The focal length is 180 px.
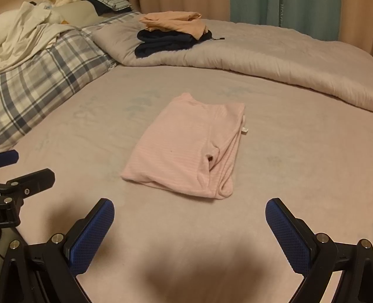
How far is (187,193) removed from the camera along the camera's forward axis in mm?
253

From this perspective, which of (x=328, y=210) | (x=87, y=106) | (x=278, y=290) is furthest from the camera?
(x=87, y=106)

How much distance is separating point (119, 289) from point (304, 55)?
2.822ft

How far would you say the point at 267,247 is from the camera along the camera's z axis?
0.190 meters

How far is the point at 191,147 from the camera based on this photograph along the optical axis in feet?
0.973

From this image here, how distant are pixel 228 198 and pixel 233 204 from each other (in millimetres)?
12

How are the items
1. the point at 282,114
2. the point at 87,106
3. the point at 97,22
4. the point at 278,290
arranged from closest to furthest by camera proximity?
the point at 278,290, the point at 282,114, the point at 87,106, the point at 97,22

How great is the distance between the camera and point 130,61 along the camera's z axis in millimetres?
674

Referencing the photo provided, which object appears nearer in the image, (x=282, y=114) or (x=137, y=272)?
(x=137, y=272)

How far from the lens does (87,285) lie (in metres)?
0.162

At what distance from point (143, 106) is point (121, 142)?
5.18 inches

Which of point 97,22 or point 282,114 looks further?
point 97,22

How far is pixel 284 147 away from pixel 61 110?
672 mm

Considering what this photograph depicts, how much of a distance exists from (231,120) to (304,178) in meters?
0.171

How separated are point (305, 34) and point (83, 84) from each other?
1.208 meters

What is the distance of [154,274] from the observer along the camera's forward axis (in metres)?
0.181

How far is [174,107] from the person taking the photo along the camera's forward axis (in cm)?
37.7

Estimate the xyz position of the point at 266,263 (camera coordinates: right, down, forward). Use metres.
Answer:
(0.097, 0.140, 0.176)

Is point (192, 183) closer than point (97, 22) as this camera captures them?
Yes

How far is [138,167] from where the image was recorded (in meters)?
0.286

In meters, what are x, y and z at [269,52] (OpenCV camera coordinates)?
(0.285, -0.343, 0.514)

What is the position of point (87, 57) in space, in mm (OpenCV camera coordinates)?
(-417, -387, 601)

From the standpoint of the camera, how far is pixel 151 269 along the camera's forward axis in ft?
0.611
